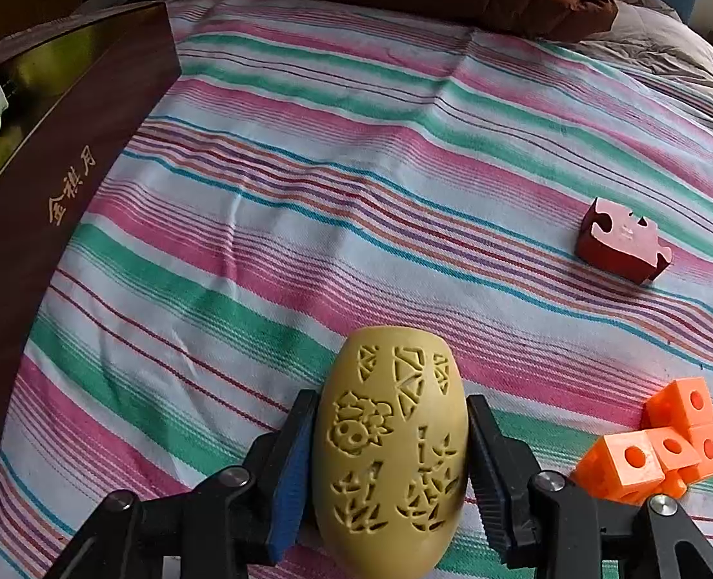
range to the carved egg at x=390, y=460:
90 mm.
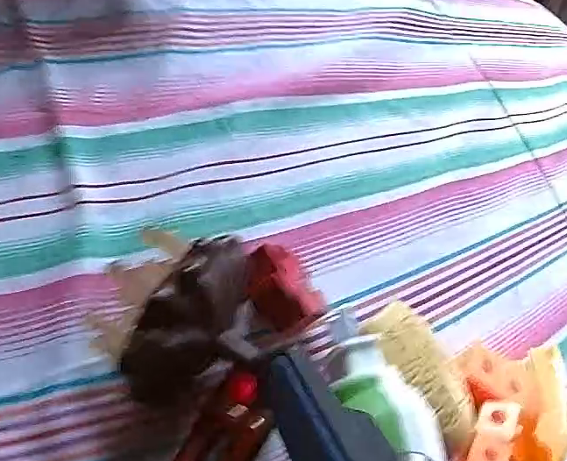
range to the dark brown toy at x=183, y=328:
158 mm.
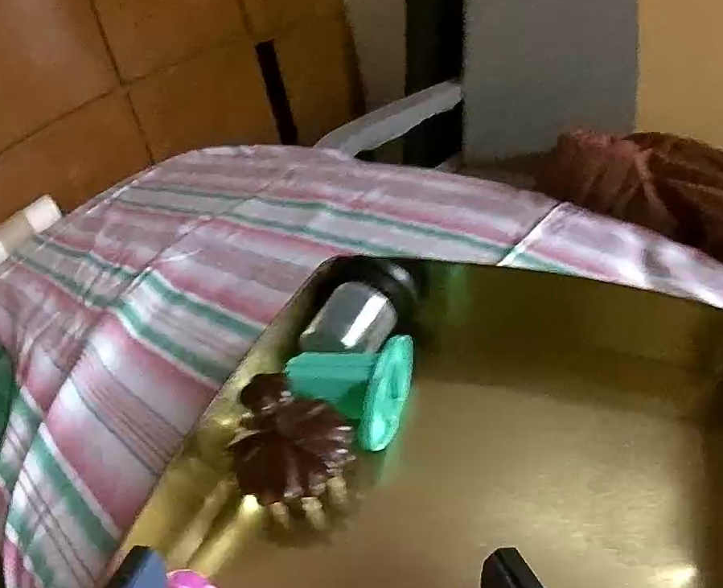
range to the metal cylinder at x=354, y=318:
290 mm.
